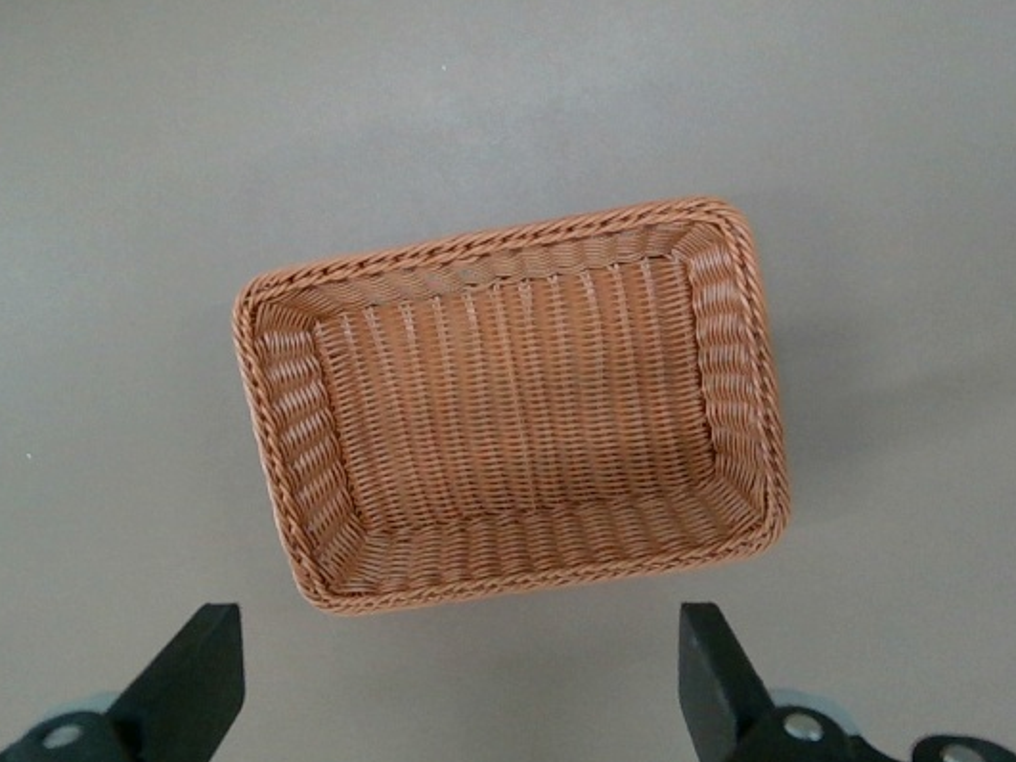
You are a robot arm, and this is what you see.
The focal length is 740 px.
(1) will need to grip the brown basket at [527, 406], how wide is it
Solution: Best guess: 24.1 cm.
